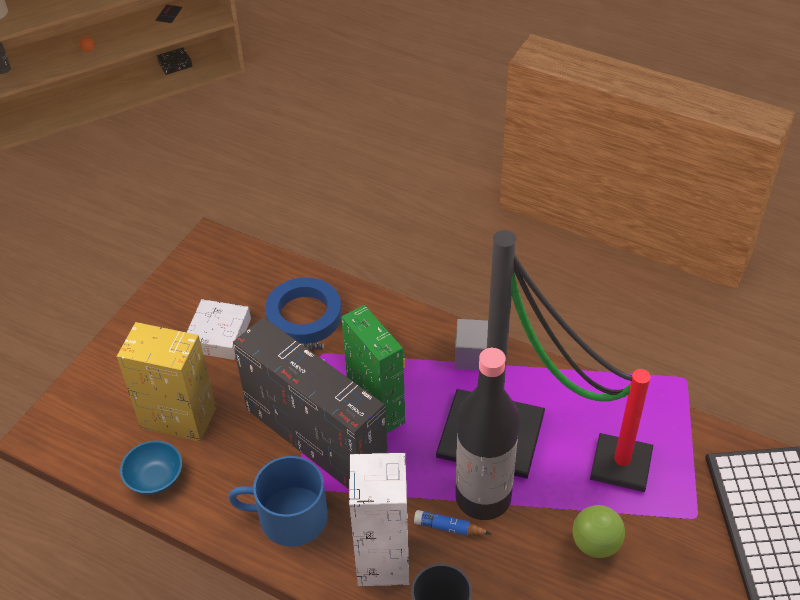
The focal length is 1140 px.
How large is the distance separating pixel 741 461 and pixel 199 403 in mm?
746

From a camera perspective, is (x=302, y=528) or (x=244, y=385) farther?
(x=244, y=385)

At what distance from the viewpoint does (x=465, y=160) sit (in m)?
3.27

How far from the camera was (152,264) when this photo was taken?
3.02 m

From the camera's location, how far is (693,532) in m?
1.50

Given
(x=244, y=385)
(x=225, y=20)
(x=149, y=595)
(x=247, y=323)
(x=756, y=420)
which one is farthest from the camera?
(x=225, y=20)

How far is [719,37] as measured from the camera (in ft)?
11.88

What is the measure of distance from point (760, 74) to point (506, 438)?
8.112 ft

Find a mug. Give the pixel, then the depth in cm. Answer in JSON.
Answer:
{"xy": [287, 496], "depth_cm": 154.8}

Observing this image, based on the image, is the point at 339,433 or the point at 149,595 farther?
the point at 149,595

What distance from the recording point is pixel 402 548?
1.39 meters

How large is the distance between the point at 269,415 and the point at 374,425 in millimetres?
201

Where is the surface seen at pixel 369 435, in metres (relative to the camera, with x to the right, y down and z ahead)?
(-0.039, 0.174, 1.468)

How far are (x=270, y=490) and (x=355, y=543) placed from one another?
7.93 inches

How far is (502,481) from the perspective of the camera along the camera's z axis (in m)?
1.46

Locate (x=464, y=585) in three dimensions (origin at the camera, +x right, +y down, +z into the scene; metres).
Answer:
(0.078, 0.346, 1.388)

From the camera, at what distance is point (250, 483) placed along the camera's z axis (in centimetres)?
156.8

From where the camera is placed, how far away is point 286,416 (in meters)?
1.56
